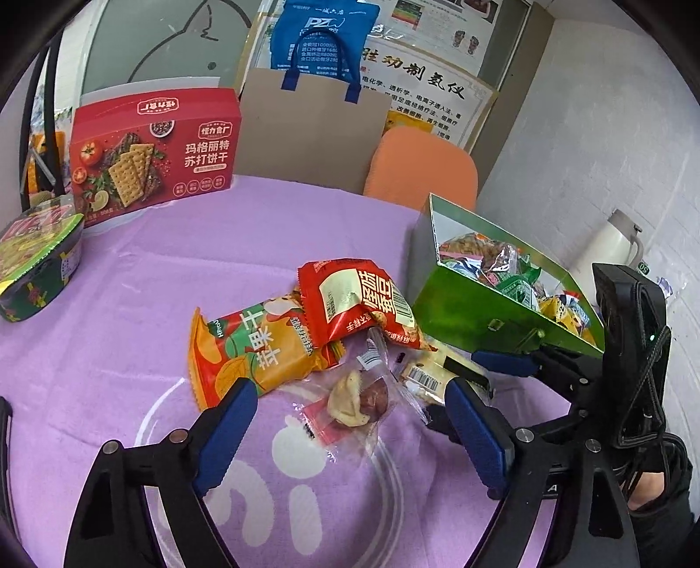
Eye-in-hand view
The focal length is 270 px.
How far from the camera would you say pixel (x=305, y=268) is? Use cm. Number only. 20.7
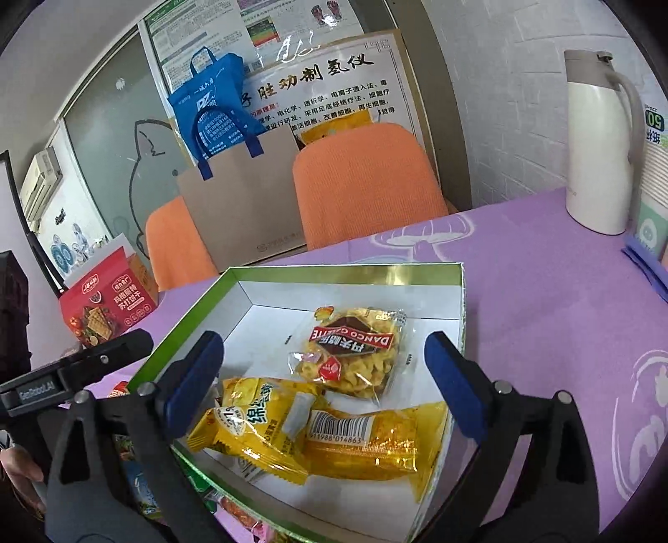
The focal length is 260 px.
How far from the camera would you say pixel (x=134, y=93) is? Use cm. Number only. 75.5
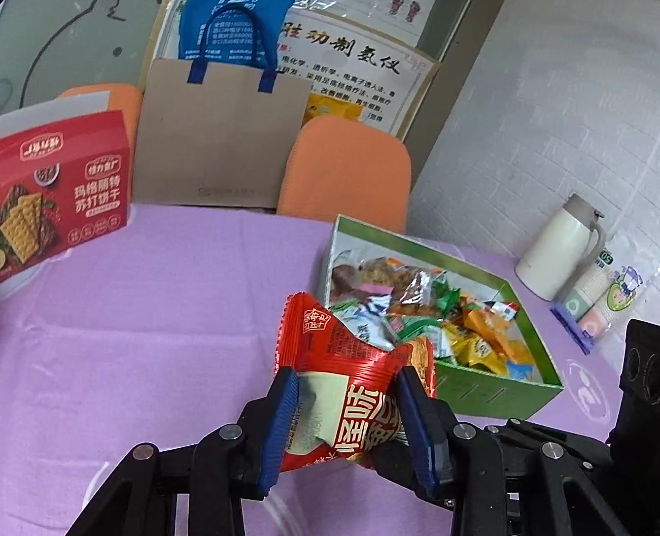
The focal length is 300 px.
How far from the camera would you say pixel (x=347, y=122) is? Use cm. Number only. 69.7
